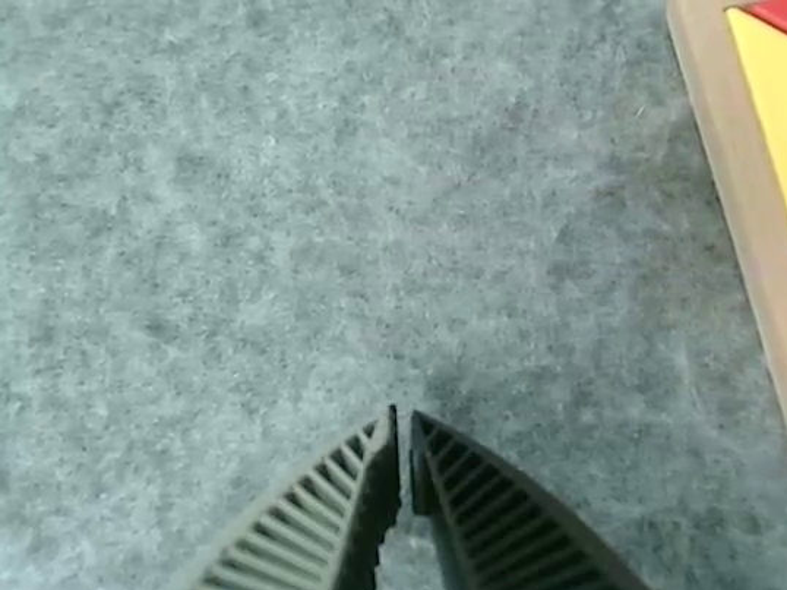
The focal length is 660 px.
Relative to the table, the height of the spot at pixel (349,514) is 52 millimetres.
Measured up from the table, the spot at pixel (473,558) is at 57 millimetres.
